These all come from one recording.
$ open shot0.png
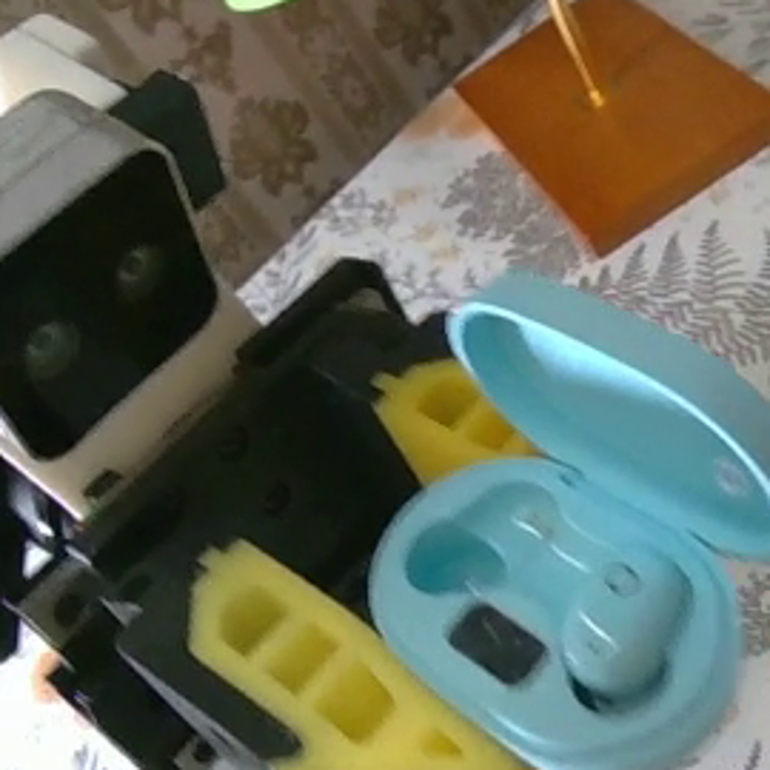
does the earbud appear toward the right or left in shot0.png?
right
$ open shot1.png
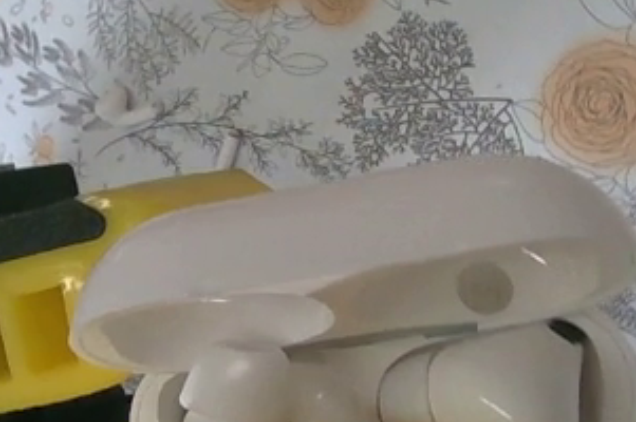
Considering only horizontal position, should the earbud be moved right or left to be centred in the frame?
left
